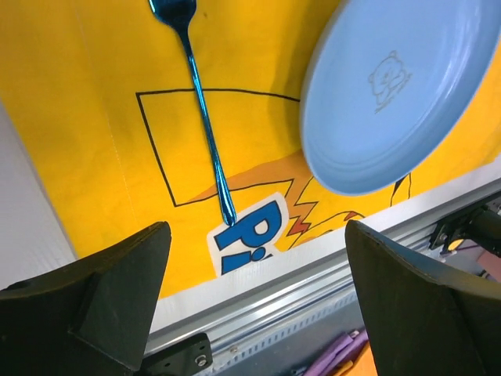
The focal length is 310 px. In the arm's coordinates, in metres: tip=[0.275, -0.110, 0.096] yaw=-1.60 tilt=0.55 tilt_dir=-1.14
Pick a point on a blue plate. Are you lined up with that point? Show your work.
Blue plate: at (397, 68)
Spot straight below the gripper: (199, 153)
Offset right in the image ≈ 0.174 m
Offset up in the image ≈ 0.033 m
Image right, in the arm's axes = (cos(yaw), sin(yaw)) = (cos(-1.60), sin(-1.60)) = (-0.029, -1.000)
Image up, in the arm's axes = (-sin(yaw), cos(yaw)) = (1.000, -0.029)
Move = offset right * image right + offset up * image up = 0.174 * (-0.029, -1.000) + 0.033 * (1.000, -0.029) = (0.028, -0.175) m
New position = tip + move = (0.275, -0.110) + (0.028, -0.175) = (0.303, -0.285) m
Length of the move = sqrt(0.028^2 + (-0.175)^2) = 0.177 m
Lined up (within 0.02 m)? 0.177 >= 0.02, so no
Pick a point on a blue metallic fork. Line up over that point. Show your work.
Blue metallic fork: at (176, 13)
Spot straight below the gripper: (199, 153)
Offset right in the image ≈ -0.002 m
Offset up in the image ≈ 0.085 m
Image right, in the arm's axes = (cos(yaw), sin(yaw)) = (cos(-1.60), sin(-1.60)) = (-0.029, -1.000)
Image up, in the arm's axes = (-sin(yaw), cos(yaw)) = (1.000, -0.029)
Move = offset right * image right + offset up * image up = -0.002 * (-0.029, -1.000) + 0.085 * (1.000, -0.029) = (0.085, 0.000) m
New position = tip + move = (0.275, -0.110) + (0.085, 0.000) = (0.360, -0.110) m
Length of the move = sqrt(0.085^2 + 0.000^2) = 0.085 m
Lined up to begin with (within 0.02 m)? 0.085 >= 0.02, so no
